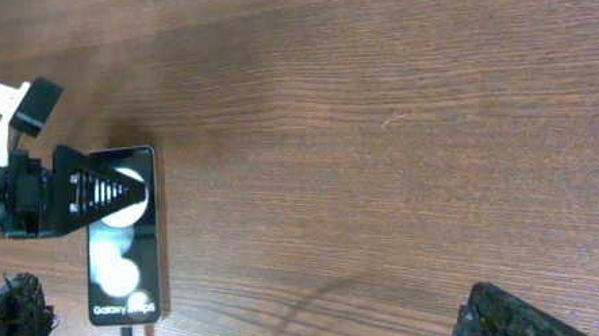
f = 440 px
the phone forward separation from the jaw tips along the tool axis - 28 centimetres.
